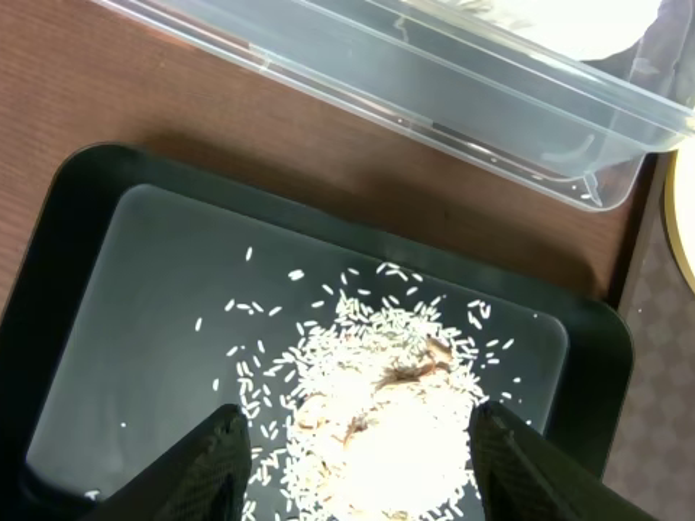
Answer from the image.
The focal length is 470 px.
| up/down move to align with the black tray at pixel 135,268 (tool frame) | down: 3.6cm |
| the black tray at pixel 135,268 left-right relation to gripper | left |
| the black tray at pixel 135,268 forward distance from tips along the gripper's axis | 14.2cm |
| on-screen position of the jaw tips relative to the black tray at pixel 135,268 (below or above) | below |
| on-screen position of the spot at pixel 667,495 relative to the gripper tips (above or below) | below |
